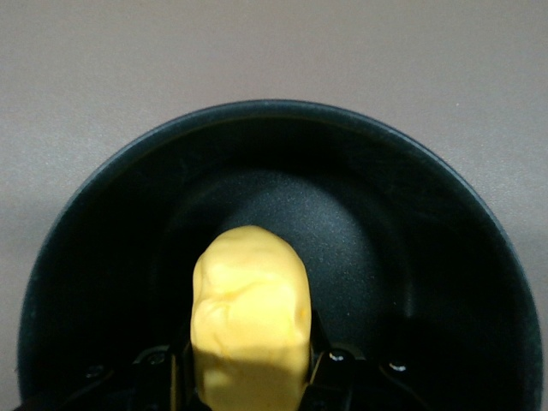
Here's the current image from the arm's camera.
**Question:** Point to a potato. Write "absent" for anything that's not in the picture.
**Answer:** (250,312)

